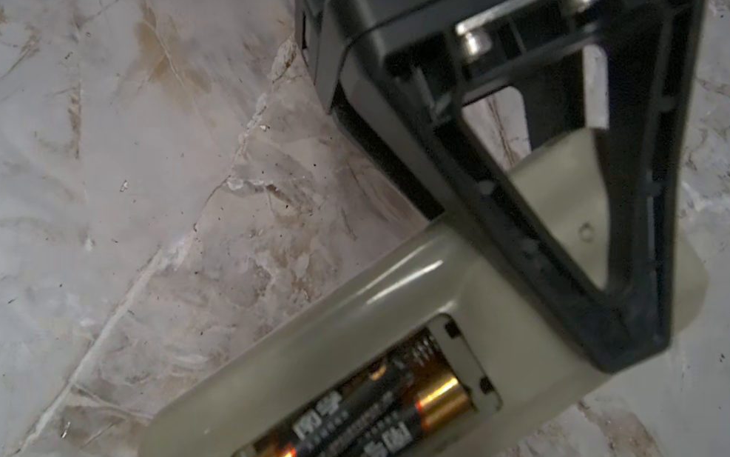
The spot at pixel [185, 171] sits 10 inches from the camera.
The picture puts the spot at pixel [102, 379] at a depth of 8 inches.
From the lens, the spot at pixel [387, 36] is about 3 inches away.
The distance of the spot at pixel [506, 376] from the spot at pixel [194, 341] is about 6 inches.
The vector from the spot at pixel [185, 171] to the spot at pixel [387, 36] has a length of 7 inches.
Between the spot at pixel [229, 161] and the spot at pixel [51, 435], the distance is 6 inches.
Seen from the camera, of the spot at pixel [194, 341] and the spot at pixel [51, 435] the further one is the spot at pixel [194, 341].
